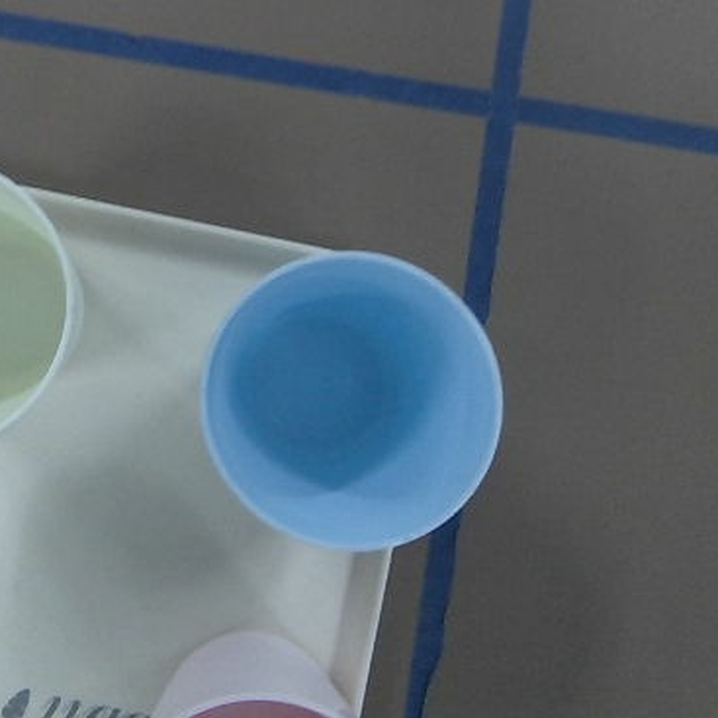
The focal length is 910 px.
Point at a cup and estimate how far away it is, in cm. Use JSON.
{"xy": [351, 388], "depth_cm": 30.9}
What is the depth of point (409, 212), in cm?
31.9
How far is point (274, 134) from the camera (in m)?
0.320
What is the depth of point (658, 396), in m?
0.317
